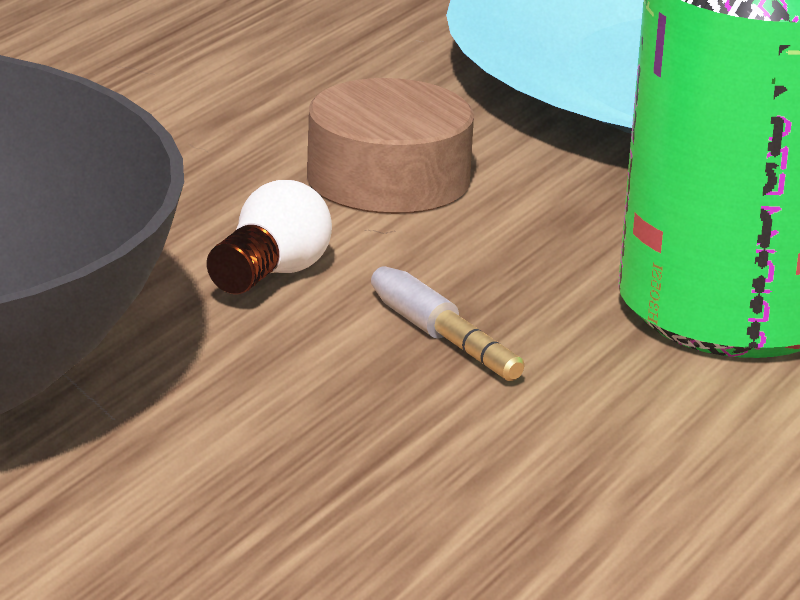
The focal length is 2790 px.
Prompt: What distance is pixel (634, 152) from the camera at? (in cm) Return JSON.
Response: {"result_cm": 68.0}

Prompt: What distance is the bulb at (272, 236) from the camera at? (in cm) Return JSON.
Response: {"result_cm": 69.5}

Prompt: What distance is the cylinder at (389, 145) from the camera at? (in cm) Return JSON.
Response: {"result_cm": 73.9}

